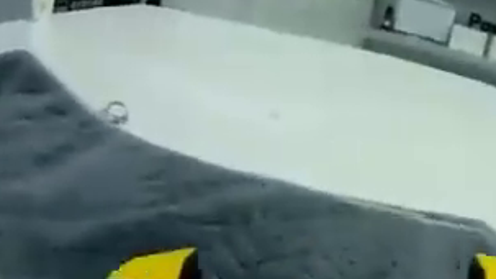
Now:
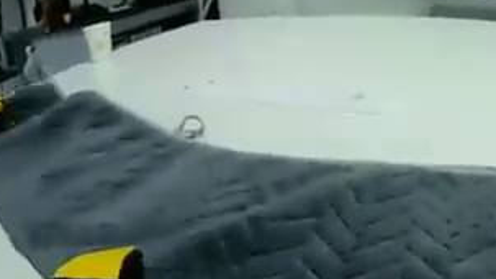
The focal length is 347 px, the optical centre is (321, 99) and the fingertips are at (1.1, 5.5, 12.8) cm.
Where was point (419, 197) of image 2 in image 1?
[323, 223]
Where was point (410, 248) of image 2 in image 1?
[308, 269]
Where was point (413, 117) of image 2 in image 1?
[328, 144]
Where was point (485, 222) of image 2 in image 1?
[380, 256]
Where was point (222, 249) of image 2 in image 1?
[133, 242]
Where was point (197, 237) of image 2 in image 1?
[109, 225]
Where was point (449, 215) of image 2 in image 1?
[347, 244]
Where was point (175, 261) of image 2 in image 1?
[85, 246]
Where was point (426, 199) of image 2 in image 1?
[329, 225]
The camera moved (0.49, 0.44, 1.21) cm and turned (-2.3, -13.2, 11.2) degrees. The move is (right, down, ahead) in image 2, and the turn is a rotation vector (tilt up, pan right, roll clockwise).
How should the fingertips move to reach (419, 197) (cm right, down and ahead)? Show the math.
Match in image 1: (323, 223)
Lens distortion: small
Corrected for the turn = (323, 223) rotated by (2.3, 13.2, -11.2) degrees = (427, 201)
Parallax in x = 427 - 419 = 8 px, too small to triangulate
Depth ≈ 18.6 cm
Right of the camera ≈ 5.6 cm
Down from the camera ≈ 5.6 cm
Offset = (right, down, depth) - fingertips = (5.6, 5.6, 18.6) - (1.1, 5.5, 12.8) = (4.5, 0.1, 5.8) cm
If I closed now, would that point be between the fingertips? no
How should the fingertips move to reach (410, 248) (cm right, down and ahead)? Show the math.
Match in image 1: (308, 269)
Lens distortion: too large to triangulate
Depth ≈ 15.1 cm
Right of the camera ≈ 4.2 cm
Down from the camera ≈ 7.1 cm
Offset = (right, down, depth) - fingertips = (4.2, 7.1, 15.1) - (1.1, 5.5, 12.8) = (3.1, 1.6, 2.3) cm
If I closed now, would that point be between the fingertips? no
